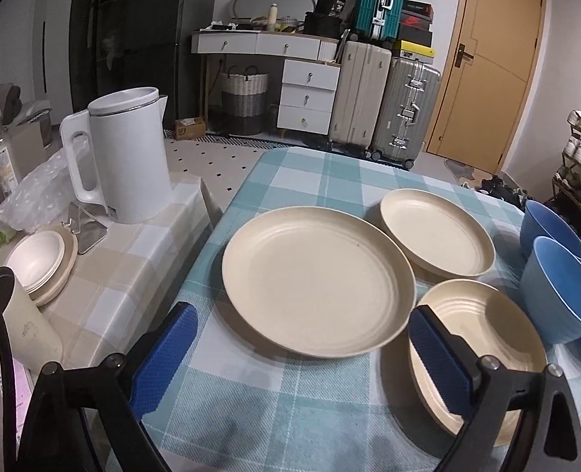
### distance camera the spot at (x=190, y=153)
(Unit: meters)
1.952m

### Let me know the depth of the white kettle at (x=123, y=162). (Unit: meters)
0.476m

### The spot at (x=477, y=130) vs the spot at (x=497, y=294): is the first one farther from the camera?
yep

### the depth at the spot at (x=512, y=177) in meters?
2.436m

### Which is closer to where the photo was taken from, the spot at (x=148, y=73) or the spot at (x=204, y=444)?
the spot at (x=204, y=444)

